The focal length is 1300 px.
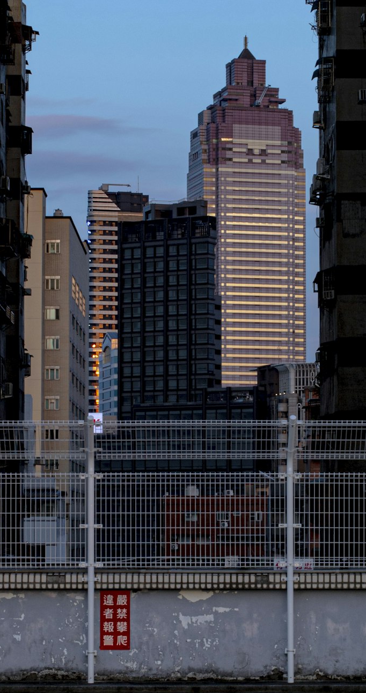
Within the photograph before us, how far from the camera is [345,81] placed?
55072 mm

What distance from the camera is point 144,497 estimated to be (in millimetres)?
18203

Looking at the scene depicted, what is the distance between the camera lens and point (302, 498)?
1830 centimetres

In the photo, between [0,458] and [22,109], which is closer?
[0,458]

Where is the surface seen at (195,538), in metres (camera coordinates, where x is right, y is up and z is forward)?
(0.17, -2.76, 18.51)

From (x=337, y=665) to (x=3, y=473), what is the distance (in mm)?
5474

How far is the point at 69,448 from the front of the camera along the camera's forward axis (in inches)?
721

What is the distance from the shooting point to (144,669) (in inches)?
721

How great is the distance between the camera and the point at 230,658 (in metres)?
18.3

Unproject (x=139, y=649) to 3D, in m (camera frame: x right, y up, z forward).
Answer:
(-0.62, -4.31, 18.31)

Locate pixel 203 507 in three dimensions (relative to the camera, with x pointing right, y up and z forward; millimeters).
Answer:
(285, -2283, 18293)

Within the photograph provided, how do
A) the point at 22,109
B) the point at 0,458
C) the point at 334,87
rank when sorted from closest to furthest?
1. the point at 0,458
2. the point at 334,87
3. the point at 22,109

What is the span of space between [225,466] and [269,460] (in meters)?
0.77

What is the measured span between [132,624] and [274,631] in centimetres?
203

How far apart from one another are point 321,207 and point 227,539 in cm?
4413

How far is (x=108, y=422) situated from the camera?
60.2ft

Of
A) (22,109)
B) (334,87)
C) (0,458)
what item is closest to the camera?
(0,458)

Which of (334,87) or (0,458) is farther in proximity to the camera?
(334,87)

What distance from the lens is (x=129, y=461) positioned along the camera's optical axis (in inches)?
716

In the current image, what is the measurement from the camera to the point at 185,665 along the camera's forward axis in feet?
60.0

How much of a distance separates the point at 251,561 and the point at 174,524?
49.6 inches

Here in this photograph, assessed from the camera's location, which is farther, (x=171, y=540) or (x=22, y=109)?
(x=22, y=109)

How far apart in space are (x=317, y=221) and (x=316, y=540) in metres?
43.8
